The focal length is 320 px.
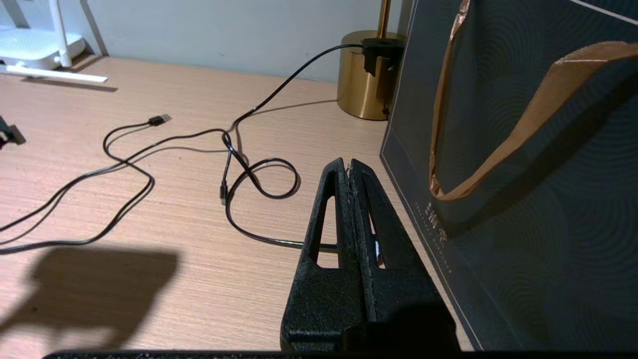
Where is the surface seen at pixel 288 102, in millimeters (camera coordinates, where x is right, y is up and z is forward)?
(-54, 129, 549)

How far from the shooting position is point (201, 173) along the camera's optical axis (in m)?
0.409

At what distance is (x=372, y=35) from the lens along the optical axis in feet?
1.660

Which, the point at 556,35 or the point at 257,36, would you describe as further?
the point at 257,36

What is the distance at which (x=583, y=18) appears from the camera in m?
0.156

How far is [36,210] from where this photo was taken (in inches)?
13.96

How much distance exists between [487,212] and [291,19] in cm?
46.1

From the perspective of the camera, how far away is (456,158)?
265 mm

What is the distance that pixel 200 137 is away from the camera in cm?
46.4

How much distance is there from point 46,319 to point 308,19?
519mm

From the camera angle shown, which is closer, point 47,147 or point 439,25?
point 439,25

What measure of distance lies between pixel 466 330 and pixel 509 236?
10.9 centimetres

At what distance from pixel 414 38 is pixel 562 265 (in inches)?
9.32

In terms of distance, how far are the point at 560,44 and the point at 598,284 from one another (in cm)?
12.5

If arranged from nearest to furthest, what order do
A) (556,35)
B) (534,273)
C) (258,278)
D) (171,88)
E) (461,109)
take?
(556,35) → (534,273) → (461,109) → (258,278) → (171,88)

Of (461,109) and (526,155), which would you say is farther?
(461,109)

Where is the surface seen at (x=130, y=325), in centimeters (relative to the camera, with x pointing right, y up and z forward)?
(-15.9, -12.3, 27.0)

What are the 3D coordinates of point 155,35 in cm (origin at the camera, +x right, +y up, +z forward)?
(-30.6, 26.6, 60.1)

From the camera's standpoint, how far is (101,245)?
0.327m

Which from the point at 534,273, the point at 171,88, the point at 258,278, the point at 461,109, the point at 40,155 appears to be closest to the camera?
the point at 534,273

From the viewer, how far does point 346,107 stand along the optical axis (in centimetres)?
53.2

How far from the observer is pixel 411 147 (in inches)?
13.79

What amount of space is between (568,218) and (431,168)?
4.24 inches
